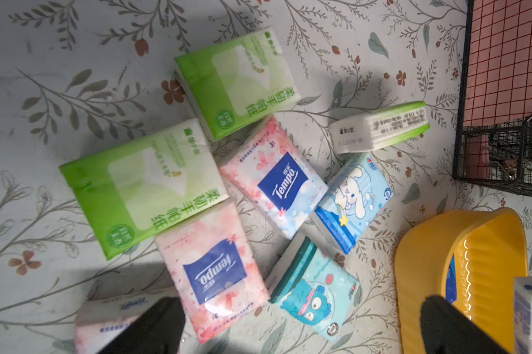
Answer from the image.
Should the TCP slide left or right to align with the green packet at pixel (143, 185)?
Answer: left
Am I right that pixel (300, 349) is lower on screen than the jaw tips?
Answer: yes
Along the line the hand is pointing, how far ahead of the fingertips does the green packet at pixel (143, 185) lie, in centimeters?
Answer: 6.2
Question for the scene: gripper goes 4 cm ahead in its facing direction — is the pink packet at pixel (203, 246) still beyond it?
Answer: yes
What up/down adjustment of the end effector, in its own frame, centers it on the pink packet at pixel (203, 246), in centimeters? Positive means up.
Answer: -2.6
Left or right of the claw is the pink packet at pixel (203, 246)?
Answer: left
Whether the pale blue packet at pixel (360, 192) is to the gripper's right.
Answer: yes
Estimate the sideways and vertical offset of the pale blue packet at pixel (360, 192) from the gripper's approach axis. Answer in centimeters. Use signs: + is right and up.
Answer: [5.4, -3.2]
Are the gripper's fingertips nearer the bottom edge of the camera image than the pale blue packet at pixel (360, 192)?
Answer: yes
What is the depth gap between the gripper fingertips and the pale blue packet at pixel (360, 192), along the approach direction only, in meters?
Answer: 0.125
